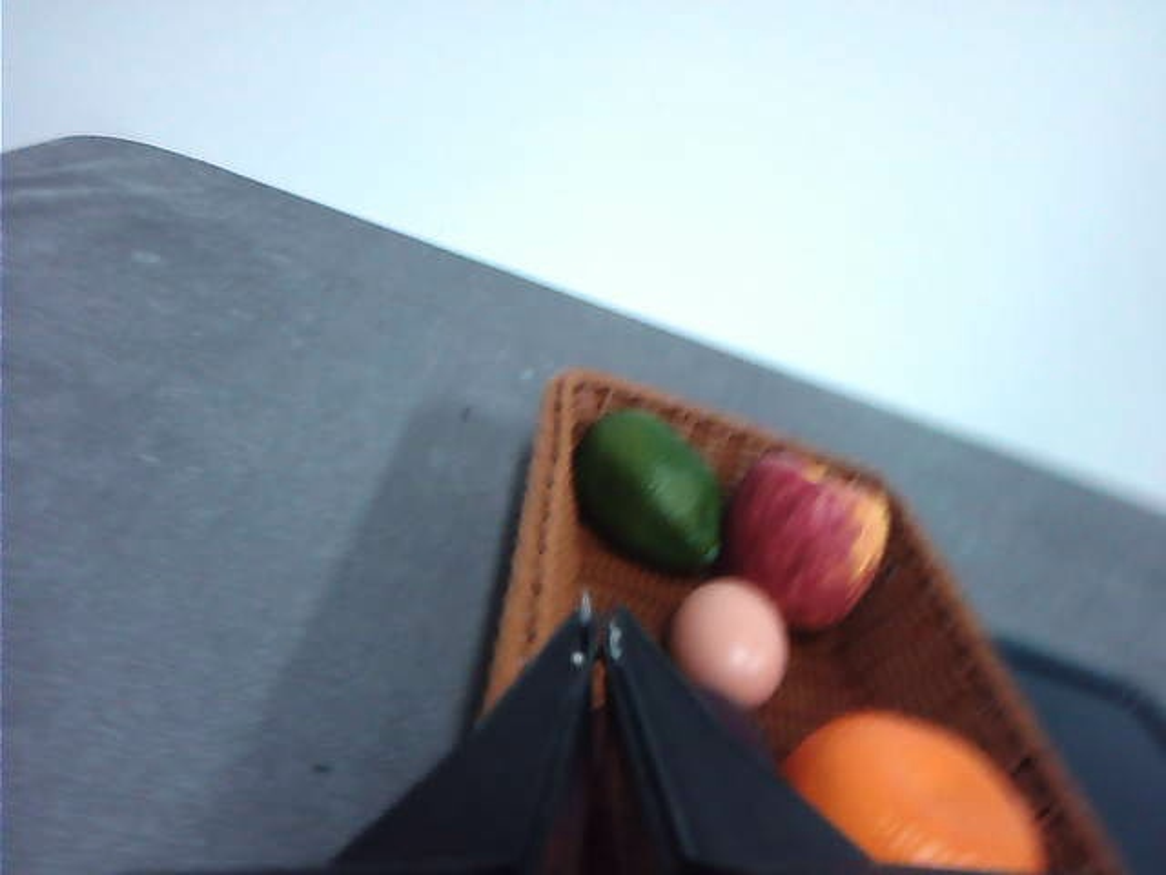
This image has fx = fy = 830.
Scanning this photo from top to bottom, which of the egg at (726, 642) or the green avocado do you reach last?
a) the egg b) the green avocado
a)
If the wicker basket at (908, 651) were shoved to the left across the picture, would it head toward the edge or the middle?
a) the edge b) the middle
b)
